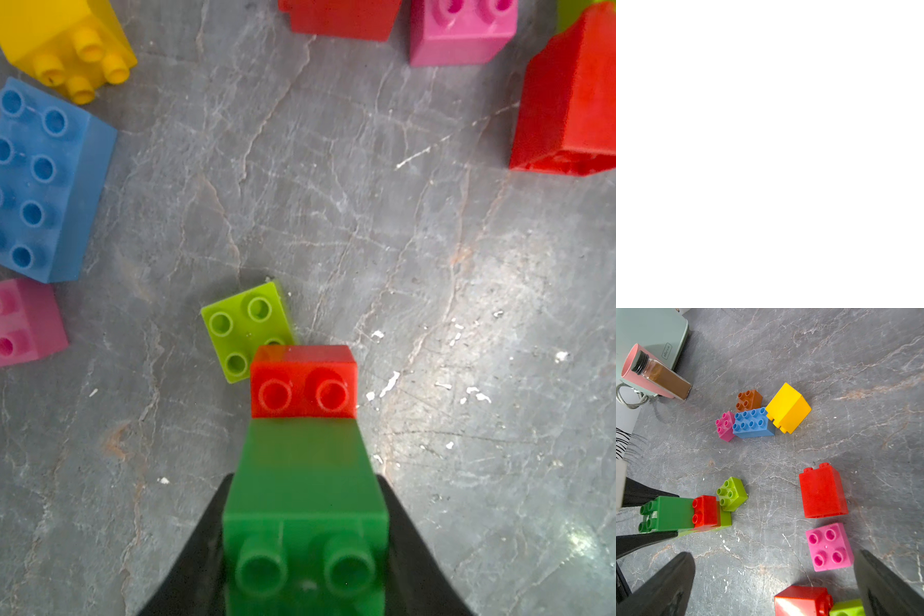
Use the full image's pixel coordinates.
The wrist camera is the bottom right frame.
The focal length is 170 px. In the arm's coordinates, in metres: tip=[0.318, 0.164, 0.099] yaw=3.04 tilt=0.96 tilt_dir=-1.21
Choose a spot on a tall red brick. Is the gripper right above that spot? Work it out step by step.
Tall red brick: at (822, 492)
Spot straight below the gripper: (818, 548)
Offset right in the picture ≈ 0.012 m
Offset up in the picture ≈ 0.043 m
Picture right, in the arm's axes = (cos(yaw), sin(yaw)) = (cos(3.04), sin(3.04)) = (-0.995, 0.101)
Picture up, in the arm's axes = (-sin(yaw), cos(yaw)) = (-0.101, -0.995)
Move = offset right × picture right + offset up × picture up = 0.012 × (-0.995, 0.101) + 0.043 × (-0.101, -0.995) = (-0.016, -0.042) m
Goal = tip + move = (0.318, 0.164) + (-0.016, -0.042) = (0.302, 0.122) m
Distance to move = √((-0.016)² + (-0.042)²) = 0.045 m
Lined up (within 0.02 m)? 0.045 ≥ 0.02, so no
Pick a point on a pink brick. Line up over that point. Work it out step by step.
Pink brick: at (827, 546)
Spot straight below the gripper: (818, 548)
Offset right in the picture ≈ 0.008 m
Offset up in the picture ≈ 0.002 m
Picture right, in the arm's axes = (cos(yaw), sin(yaw)) = (cos(3.04), sin(3.04)) = (-0.995, 0.101)
Picture up, in the arm's axes = (-sin(yaw), cos(yaw)) = (-0.101, -0.995)
Move = offset right × picture right + offset up × picture up = 0.008 × (-0.995, 0.101) + 0.002 × (-0.101, -0.995) = (-0.008, -0.001) m
Goal = tip + move = (0.318, 0.164) + (-0.008, -0.001) = (0.310, 0.163) m
Distance to move = √((-0.008)² + (-0.001)²) = 0.008 m
Already lined up (within 0.02 m)? 0.008 < 0.02, so yes
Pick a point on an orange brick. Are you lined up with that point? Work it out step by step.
Orange brick: at (749, 400)
Spot straight below the gripper: (818, 548)
Offset right in the picture ≈ -0.088 m
Offset up in the picture ≈ 0.181 m
Picture right, in the arm's axes = (cos(yaw), sin(yaw)) = (cos(3.04), sin(3.04)) = (-0.995, 0.101)
Picture up, in the arm's axes = (-sin(yaw), cos(yaw)) = (-0.101, -0.995)
Move = offset right × picture right + offset up × picture up = -0.088 × (-0.995, 0.101) + 0.181 × (-0.101, -0.995) = (0.069, -0.189) m
Goal = tip + move = (0.318, 0.164) + (0.069, -0.189) = (0.387, -0.025) m
Distance to move = √(0.069² + (-0.189)²) = 0.201 m
Lined up (within 0.02 m)? 0.201 ≥ 0.02, so no
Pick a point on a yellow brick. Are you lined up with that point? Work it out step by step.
Yellow brick: at (789, 408)
Spot straight below the gripper: (818, 548)
Offset right in the picture ≈ -0.017 m
Offset up in the picture ≈ 0.134 m
Picture right, in the arm's axes = (cos(yaw), sin(yaw)) = (cos(3.04), sin(3.04)) = (-0.995, 0.101)
Picture up, in the arm's axes = (-sin(yaw), cos(yaw)) = (-0.101, -0.995)
Move = offset right × picture right + offset up × picture up = -0.017 × (-0.995, 0.101) + 0.134 × (-0.101, -0.995) = (0.003, -0.135) m
Goal = tip + move = (0.318, 0.164) + (0.003, -0.135) = (0.321, 0.029) m
Distance to move = √(0.003² + (-0.135)²) = 0.135 m
Lined up (within 0.02 m)? 0.135 ≥ 0.02, so no
